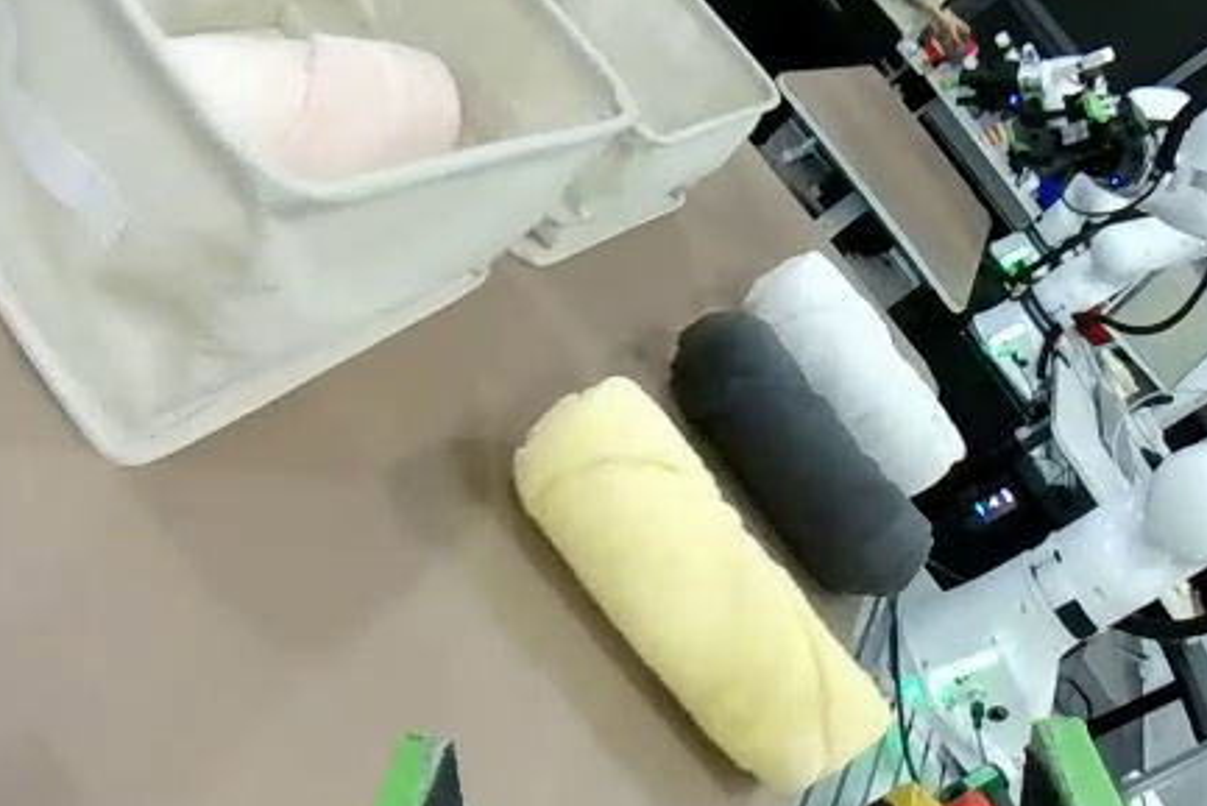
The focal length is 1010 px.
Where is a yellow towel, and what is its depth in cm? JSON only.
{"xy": [609, 478], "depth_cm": 43.8}
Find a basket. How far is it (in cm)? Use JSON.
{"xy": [168, 277], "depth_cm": 27.9}
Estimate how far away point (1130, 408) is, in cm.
266.5
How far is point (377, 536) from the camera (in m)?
0.395
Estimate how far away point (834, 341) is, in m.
0.764
